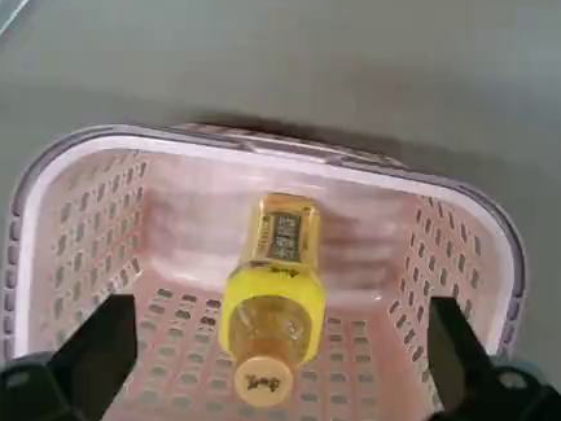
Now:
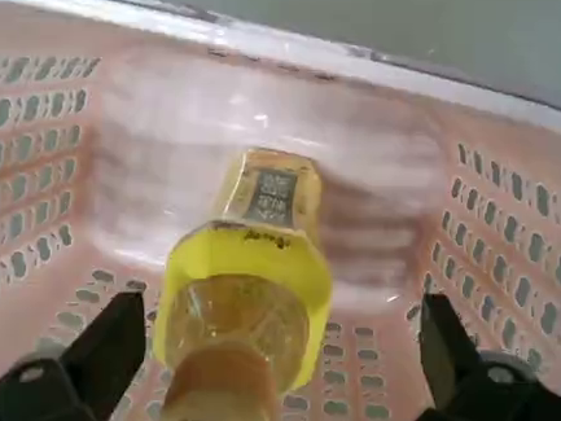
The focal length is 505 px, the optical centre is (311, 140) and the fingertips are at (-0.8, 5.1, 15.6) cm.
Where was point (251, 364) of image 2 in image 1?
[279, 349]
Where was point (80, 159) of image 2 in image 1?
[143, 209]
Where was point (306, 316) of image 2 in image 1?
[308, 318]
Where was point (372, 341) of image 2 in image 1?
[364, 330]
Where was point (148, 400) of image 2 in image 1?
[209, 377]
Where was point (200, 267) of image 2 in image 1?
[244, 292]
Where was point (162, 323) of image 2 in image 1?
[224, 326]
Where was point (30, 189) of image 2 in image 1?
[115, 237]
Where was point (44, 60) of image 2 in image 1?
[124, 152]
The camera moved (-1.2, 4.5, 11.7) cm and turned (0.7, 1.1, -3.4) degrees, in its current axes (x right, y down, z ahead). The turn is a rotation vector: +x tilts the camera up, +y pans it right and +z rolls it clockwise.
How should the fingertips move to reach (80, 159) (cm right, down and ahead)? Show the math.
Match in image 1: (143, 209)
Lens distortion: small
Without the rotation = (143, 209) rotated by (-0.7, -1.1, 3.4) degrees = (128, 205)
Parallax in x = 128 - 80 = 48 px
Pixels from centre = 128 - 311 = -183 px
Depth = (focal length * move right - pixels from centre * move ahead) / parallax = (505 * (-1.2) - (-183) * 11.7) / 48 = (-606 - (-2141.1)) / 48 = 1535.1 / 48 = 32.0 cm
Right of the camera = (x - centre x) * depth / focal length = (80 - 311) * 32.0 / 505 = -14.6 cm
Down from the camera = (y - centre y) * depth / focal length = (159 - 140) * 32.0 / 505 = 1.2 cm
From the fingertips = (right, down, depth) - fingertips = (-14.6, 1.2, 32.0) - (-0.8, 5.1, 15.6) = (-13.8, -3.9, 16.4) cm
Between the fingers? no
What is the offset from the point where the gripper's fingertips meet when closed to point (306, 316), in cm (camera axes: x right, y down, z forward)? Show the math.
Match in image 1: (308, 318)
Lens distortion: small, but the parallax is too slight for a reliable depth
Depth by eye ≈ 16.8 cm
Right of the camera = (x - centre x) * depth / focal length = (306 - 311) * 16.8 / 505 = -0.2 cm
Down from the camera = (y - centre y) * depth / focal length = (316 - 140) * 16.8 / 505 = 5.9 cm
From the fingertips = (right, down, depth) - fingertips = (-0.2, 5.9, 16.8) - (-0.8, 5.1, 15.6) = (0.6, 0.8, 1.2) cm
Between the fingers? maybe
